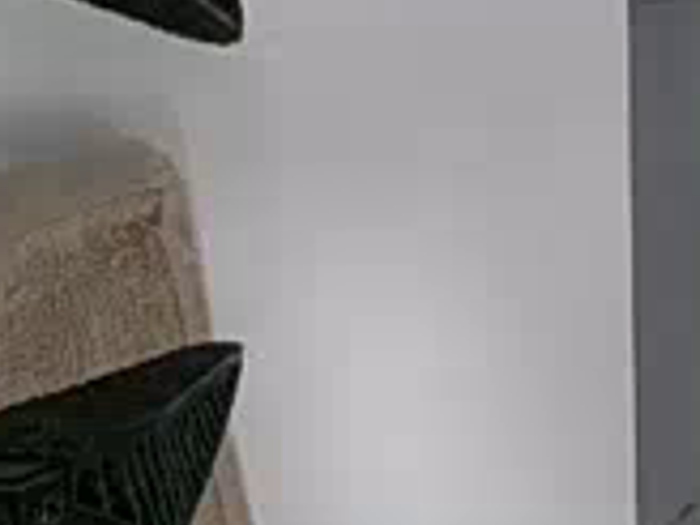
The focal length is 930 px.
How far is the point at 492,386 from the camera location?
1.273ft

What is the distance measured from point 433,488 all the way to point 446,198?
0.120 m

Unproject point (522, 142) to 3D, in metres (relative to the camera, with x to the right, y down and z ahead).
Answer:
(0.069, -0.048, 0.363)

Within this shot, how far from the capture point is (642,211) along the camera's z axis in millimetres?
1793

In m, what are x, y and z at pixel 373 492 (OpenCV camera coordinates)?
(0.011, 0.086, 0.361)

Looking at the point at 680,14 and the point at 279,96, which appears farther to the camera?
the point at 680,14

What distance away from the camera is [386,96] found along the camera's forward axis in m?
0.318

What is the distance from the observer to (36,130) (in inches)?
10.18

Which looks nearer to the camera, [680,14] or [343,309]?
[343,309]

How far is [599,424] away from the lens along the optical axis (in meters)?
0.443

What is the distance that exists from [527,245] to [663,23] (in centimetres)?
149.2

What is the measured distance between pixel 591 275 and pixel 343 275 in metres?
0.138

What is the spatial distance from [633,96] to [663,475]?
0.923m

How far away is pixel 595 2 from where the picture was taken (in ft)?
1.211

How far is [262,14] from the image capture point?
28.5cm

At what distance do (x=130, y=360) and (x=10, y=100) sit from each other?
7.9 centimetres

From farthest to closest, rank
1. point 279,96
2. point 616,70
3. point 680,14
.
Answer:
1. point 680,14
2. point 616,70
3. point 279,96

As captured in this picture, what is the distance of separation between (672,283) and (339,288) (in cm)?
173.7

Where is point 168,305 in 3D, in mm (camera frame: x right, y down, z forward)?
(-50, 12, 288)

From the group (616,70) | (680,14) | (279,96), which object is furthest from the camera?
(680,14)

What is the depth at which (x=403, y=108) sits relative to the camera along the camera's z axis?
0.325m

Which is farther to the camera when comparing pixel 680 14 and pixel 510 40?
pixel 680 14

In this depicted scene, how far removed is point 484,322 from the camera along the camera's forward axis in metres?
0.376
